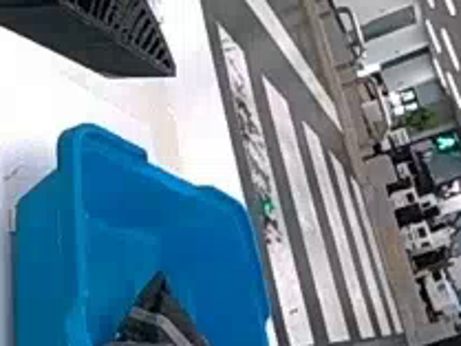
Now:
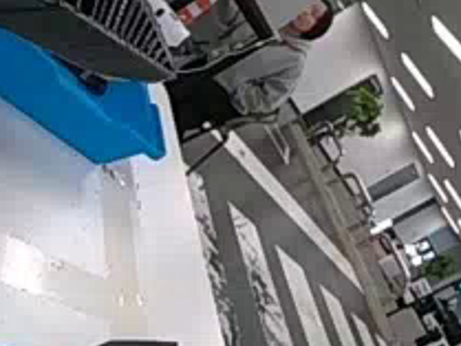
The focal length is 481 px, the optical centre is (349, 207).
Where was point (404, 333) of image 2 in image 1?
[377, 178]
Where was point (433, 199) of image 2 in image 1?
[426, 48]
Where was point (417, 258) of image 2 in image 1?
[400, 108]
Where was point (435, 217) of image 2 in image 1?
[425, 67]
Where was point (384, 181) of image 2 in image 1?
[379, 21]
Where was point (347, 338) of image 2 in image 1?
[323, 175]
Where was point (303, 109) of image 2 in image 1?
out of view
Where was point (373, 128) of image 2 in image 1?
out of view
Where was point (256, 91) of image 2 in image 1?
out of view
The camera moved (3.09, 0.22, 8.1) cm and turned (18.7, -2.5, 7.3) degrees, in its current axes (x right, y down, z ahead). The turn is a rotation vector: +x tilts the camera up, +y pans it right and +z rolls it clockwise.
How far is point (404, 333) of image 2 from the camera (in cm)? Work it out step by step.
In image 1: (377, 178)
Lens distortion: small
Without the rotation = (377, 178) rotated by (-18.7, 2.5, -7.3) degrees = (406, 333)
Disparity in x = 406 - 404 = 2 px, too small to triangulate
Depth ≈ 725.0 cm
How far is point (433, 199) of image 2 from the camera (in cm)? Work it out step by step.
In image 1: (426, 48)
Lens distortion: small
Without the rotation = (426, 48) rotated by (-18.7, 2.5, -7.3) degrees = (433, 200)
Disparity in y = 200 - 199 = 1 px, too small to triangulate
Depth ≈ 822.8 cm
